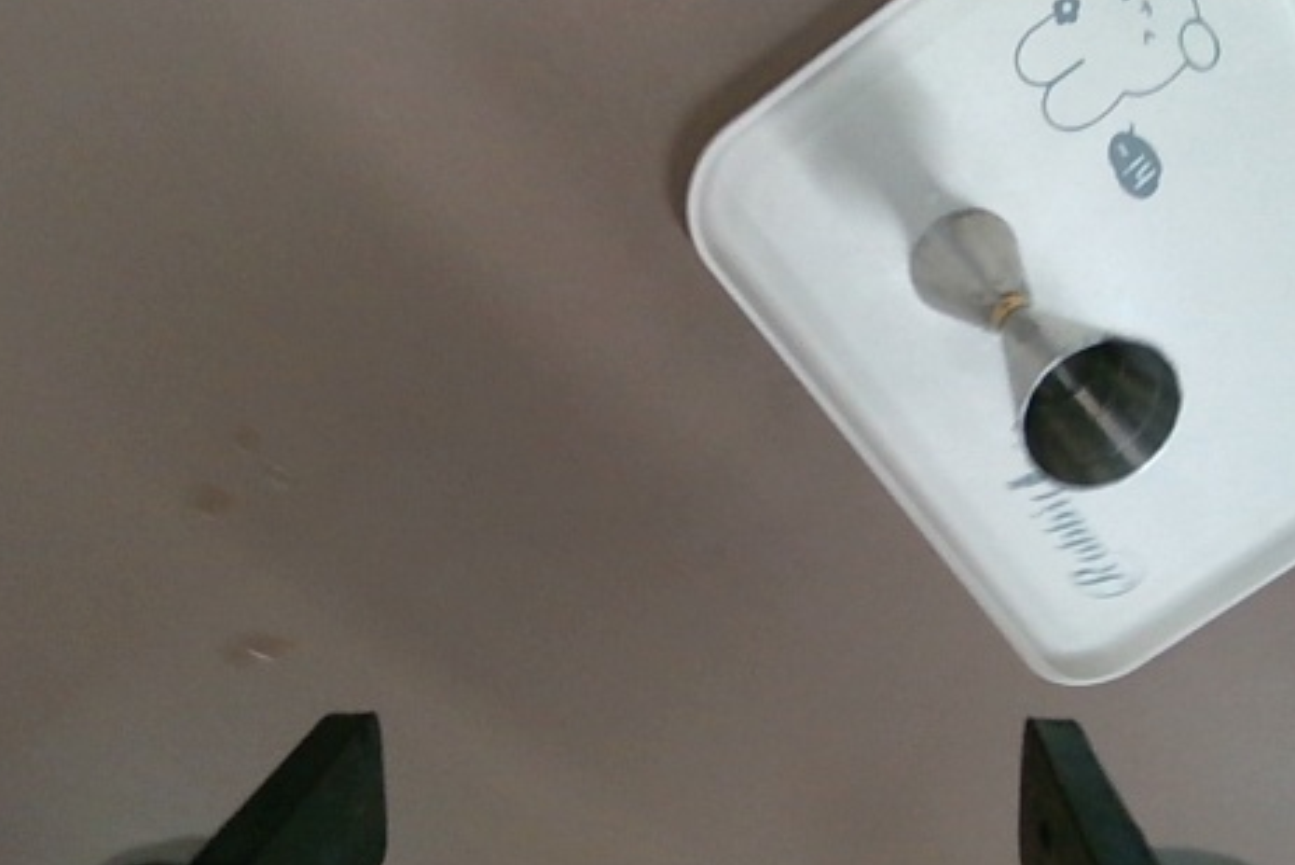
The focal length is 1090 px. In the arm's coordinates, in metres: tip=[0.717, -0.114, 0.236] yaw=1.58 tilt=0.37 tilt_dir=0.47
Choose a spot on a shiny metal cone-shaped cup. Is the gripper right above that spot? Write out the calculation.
Shiny metal cone-shaped cup: at (1100, 396)
Where the gripper would land: (624, 283)
Error right in the picture ≈ 0.123 m
Error up in the picture ≈ -0.003 m
Picture right, in the arm's axes = (cos(yaw), sin(yaw)) = (cos(1.58), sin(1.58)) = (-0.009, 1.000)
Picture up, in the arm's axes = (-sin(yaw), cos(yaw)) = (-1.000, -0.009)
Move = error right · picture right + error up · picture up = 0.123 · (-0.009, 1.000) + (-0.003) · (-1.000, -0.009) = (0.002, 0.123) m
New position = tip + move = (0.717, -0.114) + (0.002, 0.123) = (0.719, 0.009) m
Distance to move = √(0.002² + 0.123²) = 0.123 m
Lined up (within 0.02 m)? 0.123 ≥ 0.02, so no
